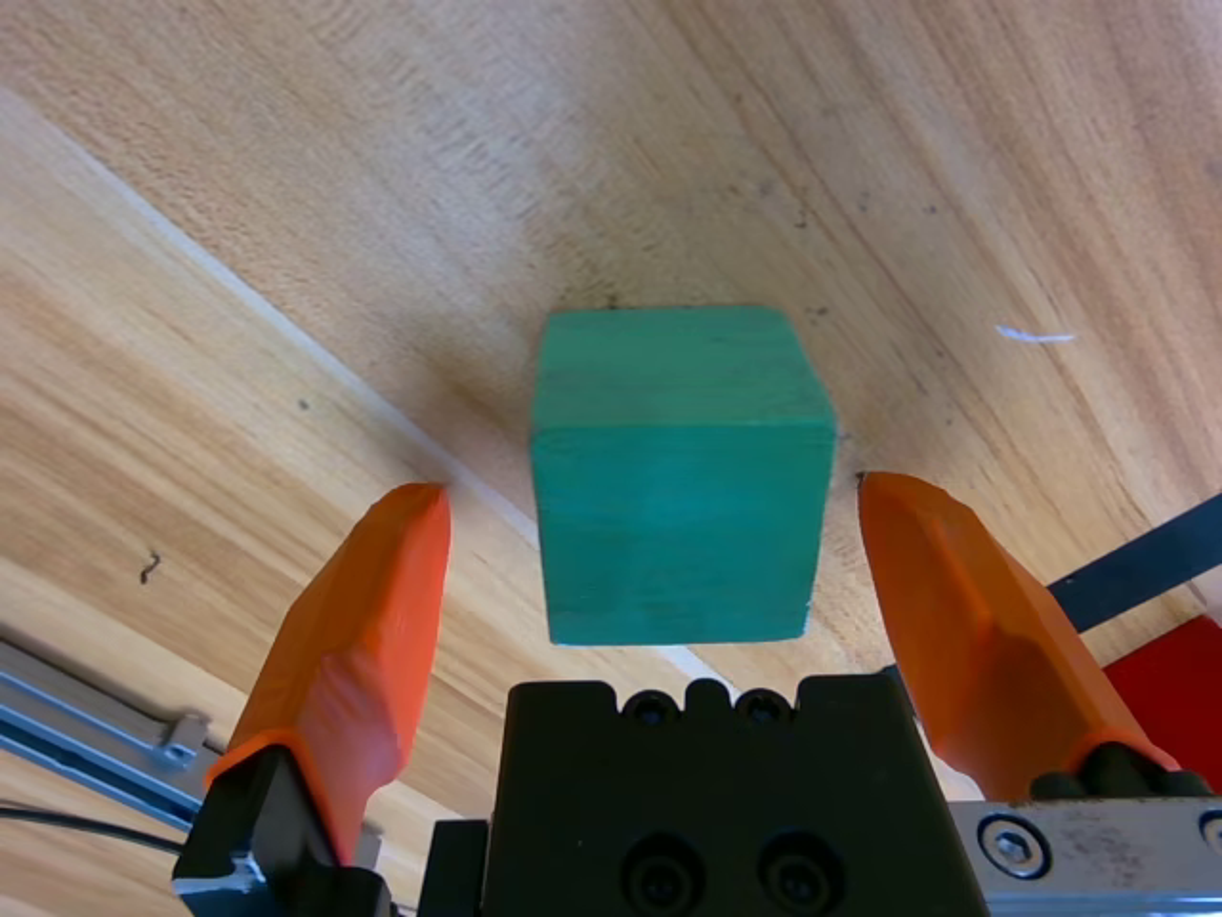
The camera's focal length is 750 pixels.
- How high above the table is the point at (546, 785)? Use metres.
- 0.081m
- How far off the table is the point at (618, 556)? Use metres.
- 0.040m
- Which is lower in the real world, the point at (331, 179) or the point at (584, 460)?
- the point at (331, 179)
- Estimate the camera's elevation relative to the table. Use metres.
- 0.123m
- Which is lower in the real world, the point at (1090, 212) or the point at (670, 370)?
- the point at (1090, 212)
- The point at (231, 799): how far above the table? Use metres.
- 0.078m
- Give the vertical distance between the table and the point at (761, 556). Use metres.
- 0.040m
